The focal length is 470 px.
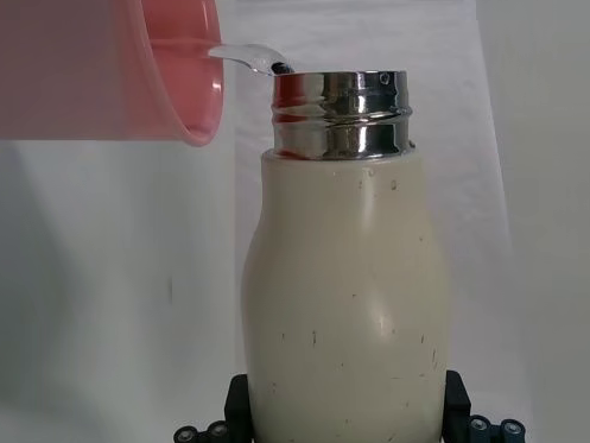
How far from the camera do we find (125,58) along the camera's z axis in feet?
0.340

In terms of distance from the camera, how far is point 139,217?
28.1 centimetres

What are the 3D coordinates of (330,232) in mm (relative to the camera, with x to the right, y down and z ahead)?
(9, 3, 118)

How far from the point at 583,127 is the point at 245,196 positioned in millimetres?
612

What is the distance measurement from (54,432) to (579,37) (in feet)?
3.160

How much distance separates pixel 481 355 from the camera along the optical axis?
0.482 meters

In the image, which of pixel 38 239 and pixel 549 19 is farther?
pixel 549 19

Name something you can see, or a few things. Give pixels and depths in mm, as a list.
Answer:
- thermos [346, 312]: 119 mm

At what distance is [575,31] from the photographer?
81.4cm

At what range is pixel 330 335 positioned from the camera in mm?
121

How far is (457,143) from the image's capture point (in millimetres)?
552

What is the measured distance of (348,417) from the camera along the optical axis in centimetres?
12.7

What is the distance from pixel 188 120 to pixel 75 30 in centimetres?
4.8

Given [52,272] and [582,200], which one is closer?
[52,272]

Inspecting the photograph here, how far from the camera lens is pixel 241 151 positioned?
583mm

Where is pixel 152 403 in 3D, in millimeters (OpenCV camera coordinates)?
(-83, 107, 277)

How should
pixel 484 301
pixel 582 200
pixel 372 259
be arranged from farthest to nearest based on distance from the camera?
1. pixel 582 200
2. pixel 484 301
3. pixel 372 259

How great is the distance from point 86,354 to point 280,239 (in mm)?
140
